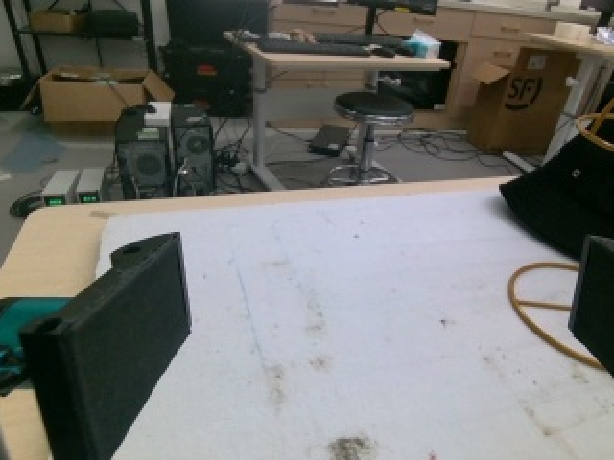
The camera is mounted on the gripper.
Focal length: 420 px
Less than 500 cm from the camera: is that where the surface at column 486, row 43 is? yes
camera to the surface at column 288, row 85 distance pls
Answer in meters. It's 2.581 m away.
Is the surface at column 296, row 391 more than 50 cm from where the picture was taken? no
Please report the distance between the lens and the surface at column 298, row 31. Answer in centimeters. Around 179.6 cm.
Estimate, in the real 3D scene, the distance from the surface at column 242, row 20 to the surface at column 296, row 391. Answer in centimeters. 259.5 cm or so.
